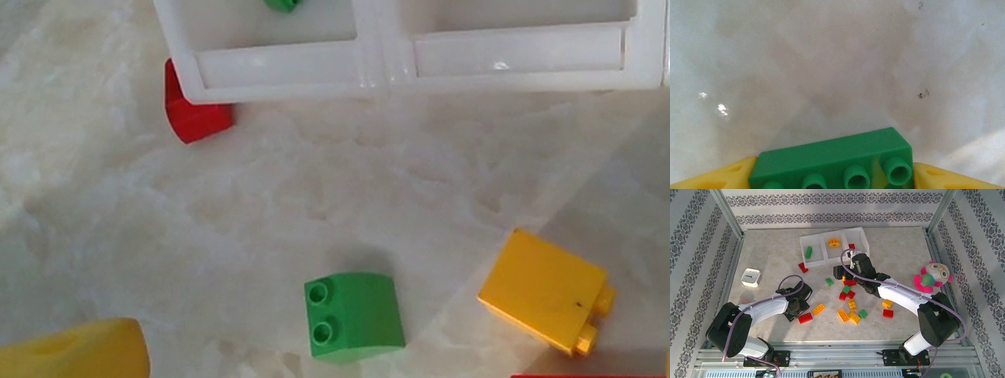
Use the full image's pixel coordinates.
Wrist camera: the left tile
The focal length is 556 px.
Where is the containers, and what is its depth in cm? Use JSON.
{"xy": [505, 55], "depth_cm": 24.4}
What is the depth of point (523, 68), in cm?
24.3
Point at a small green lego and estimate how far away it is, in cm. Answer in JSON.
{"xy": [357, 316], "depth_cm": 22.7}
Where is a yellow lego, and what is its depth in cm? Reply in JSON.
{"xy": [546, 288], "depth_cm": 20.4}
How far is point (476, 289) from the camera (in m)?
0.243
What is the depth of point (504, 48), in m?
0.243
